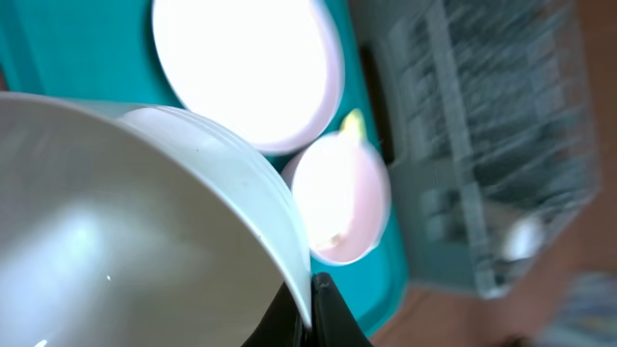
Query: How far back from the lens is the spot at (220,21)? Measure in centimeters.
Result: 26.9cm.
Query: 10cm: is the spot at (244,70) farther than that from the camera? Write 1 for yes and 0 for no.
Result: 1
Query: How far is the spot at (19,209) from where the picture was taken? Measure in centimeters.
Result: 10.2cm.
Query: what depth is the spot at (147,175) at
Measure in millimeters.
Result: 116mm.
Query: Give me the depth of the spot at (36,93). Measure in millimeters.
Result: 191mm.
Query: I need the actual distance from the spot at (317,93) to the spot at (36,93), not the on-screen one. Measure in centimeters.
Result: 22.6cm.
